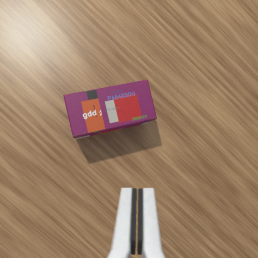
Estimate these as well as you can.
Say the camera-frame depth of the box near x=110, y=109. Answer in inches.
7.8
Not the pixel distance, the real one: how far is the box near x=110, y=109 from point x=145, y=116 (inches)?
1.1
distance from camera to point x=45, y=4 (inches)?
9.2
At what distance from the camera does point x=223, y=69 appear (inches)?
10.1
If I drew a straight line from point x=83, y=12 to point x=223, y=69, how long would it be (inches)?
5.8
